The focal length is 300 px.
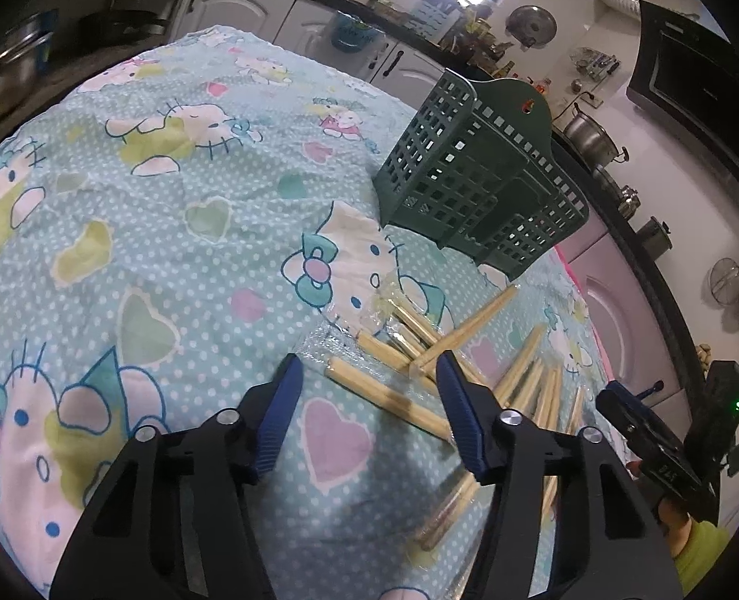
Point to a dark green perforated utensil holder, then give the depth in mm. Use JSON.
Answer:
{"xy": [480, 178], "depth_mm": 186}

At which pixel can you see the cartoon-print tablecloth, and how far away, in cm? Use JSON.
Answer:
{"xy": [174, 225], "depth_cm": 12.0}

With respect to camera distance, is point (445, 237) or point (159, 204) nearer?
point (159, 204)

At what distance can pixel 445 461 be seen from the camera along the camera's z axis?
0.132 metres

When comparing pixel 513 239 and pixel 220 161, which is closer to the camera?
pixel 220 161

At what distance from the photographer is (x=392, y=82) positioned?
2.935 feet

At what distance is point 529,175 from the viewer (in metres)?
0.182

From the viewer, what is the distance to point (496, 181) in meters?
0.188

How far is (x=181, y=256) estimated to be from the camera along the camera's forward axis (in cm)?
11.5

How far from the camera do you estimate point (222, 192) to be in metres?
0.146

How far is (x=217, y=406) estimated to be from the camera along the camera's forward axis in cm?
9.3

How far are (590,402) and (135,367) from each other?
40.3cm

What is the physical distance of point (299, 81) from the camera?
1.012ft

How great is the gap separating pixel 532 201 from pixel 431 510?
22.8 cm

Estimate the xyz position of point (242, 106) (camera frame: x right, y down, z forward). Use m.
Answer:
(-0.116, -0.175, 0.208)

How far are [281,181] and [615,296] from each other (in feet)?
2.146

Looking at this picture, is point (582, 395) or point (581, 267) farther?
point (581, 267)

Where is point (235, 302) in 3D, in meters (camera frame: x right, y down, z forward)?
(-0.059, 0.002, 0.120)

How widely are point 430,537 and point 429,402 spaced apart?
7.3cm
